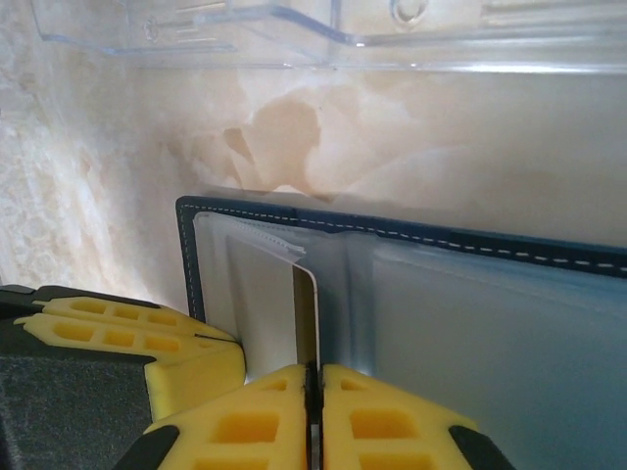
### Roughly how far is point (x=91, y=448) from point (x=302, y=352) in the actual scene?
About 0.059 m, straight-line.

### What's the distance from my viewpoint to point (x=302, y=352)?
Roughly 0.113 m from the viewpoint.

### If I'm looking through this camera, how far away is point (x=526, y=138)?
Point (x=526, y=138) sits about 0.068 m away.

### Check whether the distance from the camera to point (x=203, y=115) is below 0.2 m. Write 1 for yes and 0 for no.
1

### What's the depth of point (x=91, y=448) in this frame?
Approximately 0.097 m.

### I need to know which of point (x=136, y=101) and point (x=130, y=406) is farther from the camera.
Point (x=136, y=101) is the farther one.

